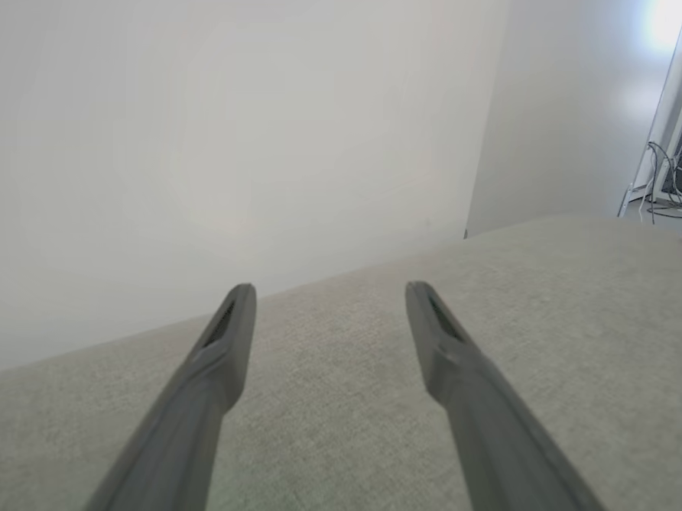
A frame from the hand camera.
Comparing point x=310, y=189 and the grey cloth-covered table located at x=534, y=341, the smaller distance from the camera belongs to the grey cloth-covered table located at x=534, y=341.
